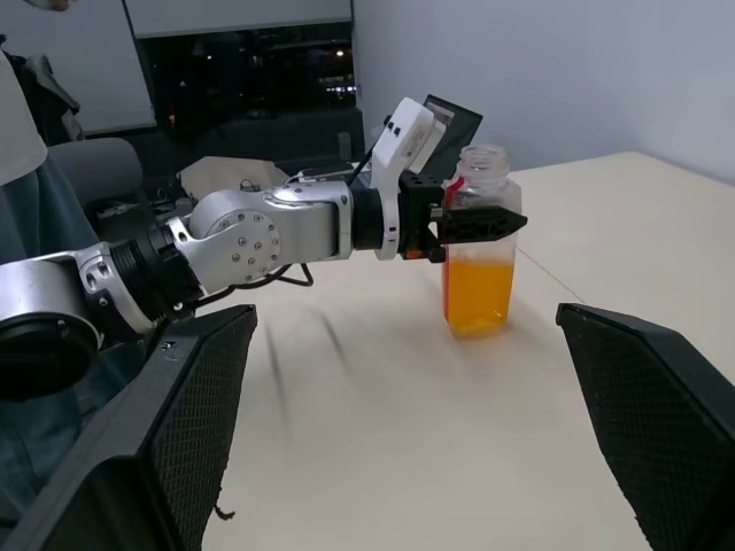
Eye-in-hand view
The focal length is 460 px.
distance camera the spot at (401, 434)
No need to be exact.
roughly 33 centimeters
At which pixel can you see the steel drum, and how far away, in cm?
not found
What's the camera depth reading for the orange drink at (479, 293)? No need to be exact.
roughly 39 centimeters
